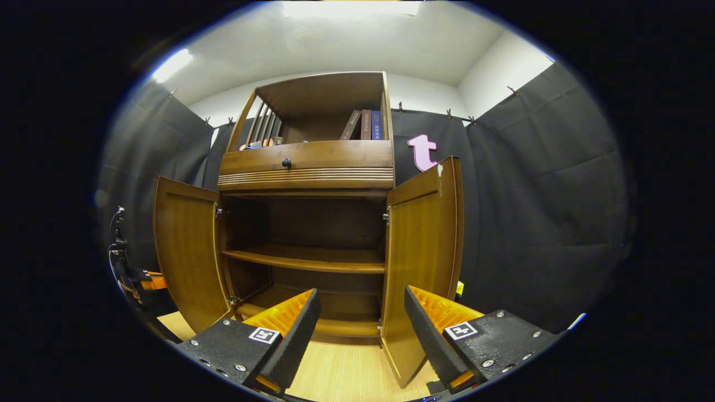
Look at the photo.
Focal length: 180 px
The shoe cabinet seen at (306, 167) sits 18.2 inches from the camera.
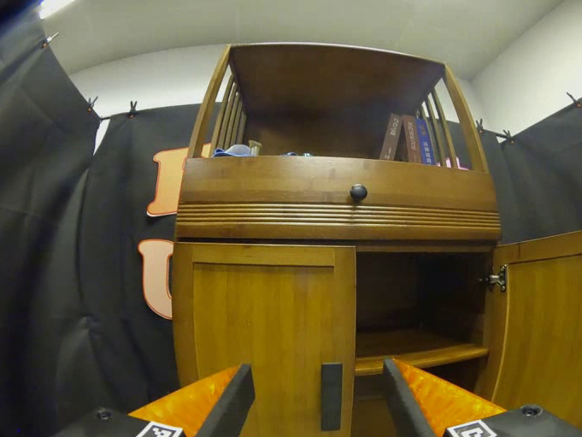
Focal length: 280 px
The cabinet seen at (337, 211) sits 15.3 inches from the camera.
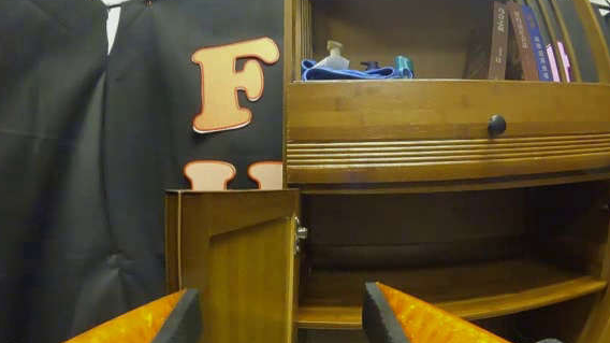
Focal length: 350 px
The wooden shoe cabinet seen at (453, 142) sits 15.9 inches from the camera.
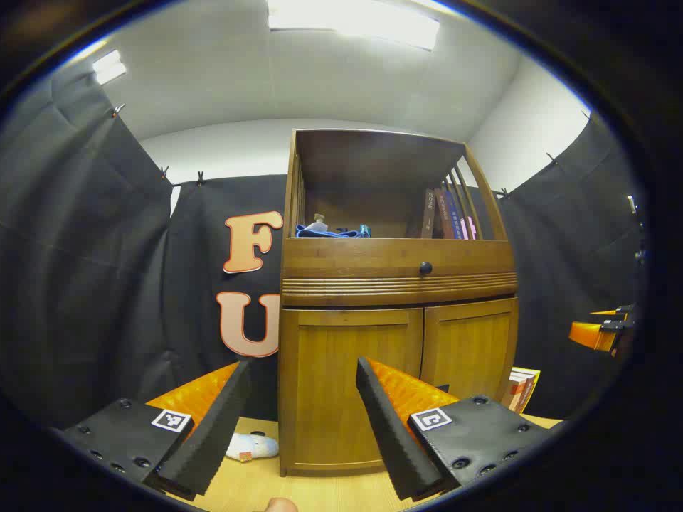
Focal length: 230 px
The cabinet seen at (395, 298) sits 16.2 inches from the camera.
